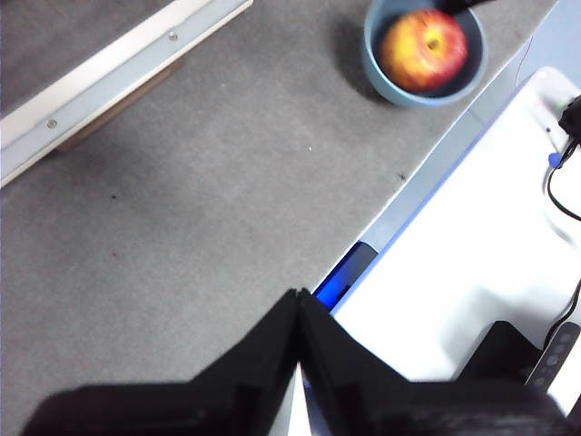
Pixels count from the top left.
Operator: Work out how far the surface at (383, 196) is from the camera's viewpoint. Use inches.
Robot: ~16.2in
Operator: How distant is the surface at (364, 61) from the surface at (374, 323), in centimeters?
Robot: ~25.6cm
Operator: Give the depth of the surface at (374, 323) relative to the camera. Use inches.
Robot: ~14.9in
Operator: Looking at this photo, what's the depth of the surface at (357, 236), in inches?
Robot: ~15.6in
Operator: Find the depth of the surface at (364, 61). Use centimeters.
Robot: ~41.2cm
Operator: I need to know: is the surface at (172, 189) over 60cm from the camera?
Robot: nope
